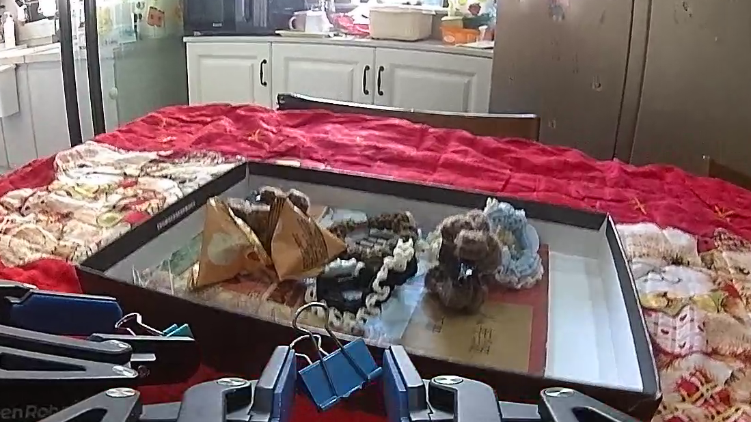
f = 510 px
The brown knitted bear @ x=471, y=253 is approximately 4 cm in width.
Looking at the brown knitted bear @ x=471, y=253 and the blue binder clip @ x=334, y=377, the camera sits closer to the blue binder clip.
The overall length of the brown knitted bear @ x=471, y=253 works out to 6 cm.
